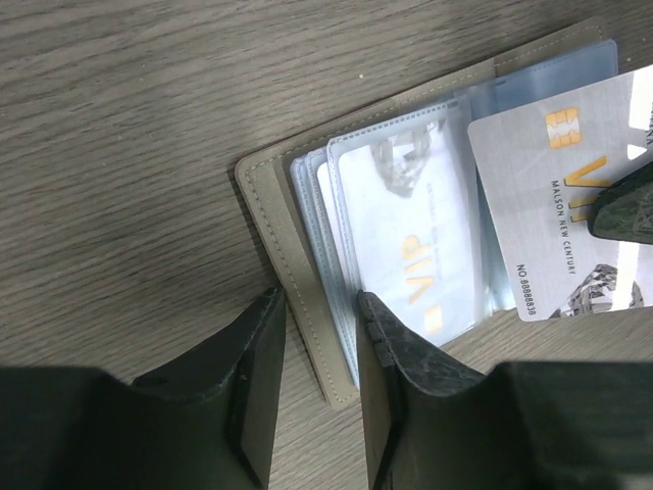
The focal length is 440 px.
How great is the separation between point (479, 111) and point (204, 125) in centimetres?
9.7

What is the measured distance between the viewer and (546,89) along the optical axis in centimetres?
16.6

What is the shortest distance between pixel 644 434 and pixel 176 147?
0.398 ft

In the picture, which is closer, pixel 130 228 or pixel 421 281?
pixel 130 228

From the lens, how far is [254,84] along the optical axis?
12.9 cm

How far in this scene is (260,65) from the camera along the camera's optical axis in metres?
0.13

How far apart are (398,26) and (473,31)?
32 millimetres

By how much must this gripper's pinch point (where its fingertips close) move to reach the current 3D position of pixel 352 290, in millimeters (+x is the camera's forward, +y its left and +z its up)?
(7, -13, 3)

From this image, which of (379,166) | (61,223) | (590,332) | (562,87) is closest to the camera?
(61,223)

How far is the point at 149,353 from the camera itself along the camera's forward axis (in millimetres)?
138

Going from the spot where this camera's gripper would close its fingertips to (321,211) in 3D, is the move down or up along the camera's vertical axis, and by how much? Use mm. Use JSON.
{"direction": "up", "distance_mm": 30}

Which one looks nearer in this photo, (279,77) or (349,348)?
(279,77)

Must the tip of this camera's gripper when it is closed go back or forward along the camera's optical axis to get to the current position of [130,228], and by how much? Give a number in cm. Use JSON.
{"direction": "back", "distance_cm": 2.4}

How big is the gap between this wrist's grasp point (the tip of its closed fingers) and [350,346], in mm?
29

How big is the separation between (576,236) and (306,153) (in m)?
0.10

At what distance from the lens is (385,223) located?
0.15 m

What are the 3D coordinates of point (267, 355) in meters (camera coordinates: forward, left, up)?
(0.102, 0.014, -0.026)

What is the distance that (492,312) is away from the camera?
18.8 cm

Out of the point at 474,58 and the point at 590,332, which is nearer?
the point at 474,58

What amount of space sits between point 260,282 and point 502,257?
0.10 metres

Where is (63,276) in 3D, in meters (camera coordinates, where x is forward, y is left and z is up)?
(0.121, 0.073, -0.009)

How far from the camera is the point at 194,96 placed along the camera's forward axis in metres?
0.12

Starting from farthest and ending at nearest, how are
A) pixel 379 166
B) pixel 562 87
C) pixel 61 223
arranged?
pixel 562 87
pixel 379 166
pixel 61 223

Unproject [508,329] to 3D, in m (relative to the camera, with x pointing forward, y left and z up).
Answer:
(0.212, -0.088, -0.041)

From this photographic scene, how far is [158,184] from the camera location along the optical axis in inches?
4.94

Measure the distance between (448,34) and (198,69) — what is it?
88 mm

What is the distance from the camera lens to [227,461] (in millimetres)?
63
